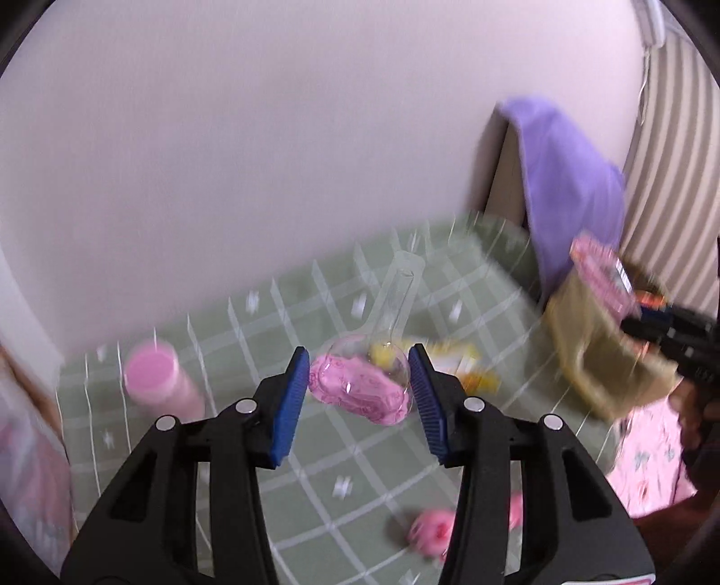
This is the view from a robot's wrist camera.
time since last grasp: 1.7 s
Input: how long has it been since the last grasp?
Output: 1.7 s
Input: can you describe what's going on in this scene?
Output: a gripper is reaching over a patterned green surface with a few pink and yellow items scattered on it. on the right, another gripper is holding a pink packet near an open tan bag, with a cloth draped close by. there's a plain pale wall behind it all.
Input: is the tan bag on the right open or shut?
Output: it's open
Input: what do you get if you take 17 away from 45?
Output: 45 minus 17 is 28.
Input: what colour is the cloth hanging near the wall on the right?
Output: the cloth is purple.
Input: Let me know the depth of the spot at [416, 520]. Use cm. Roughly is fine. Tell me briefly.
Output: 15 cm, roughly.
